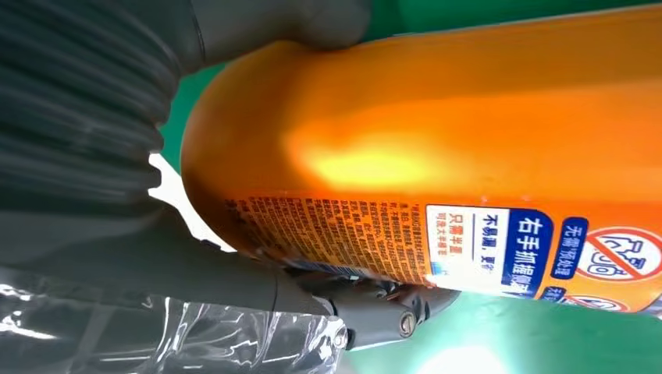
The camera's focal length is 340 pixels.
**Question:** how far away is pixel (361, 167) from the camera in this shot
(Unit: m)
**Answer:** 0.086m.

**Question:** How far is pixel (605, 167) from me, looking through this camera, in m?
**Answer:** 0.067m.

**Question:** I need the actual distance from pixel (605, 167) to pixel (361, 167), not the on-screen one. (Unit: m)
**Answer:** 0.051m.

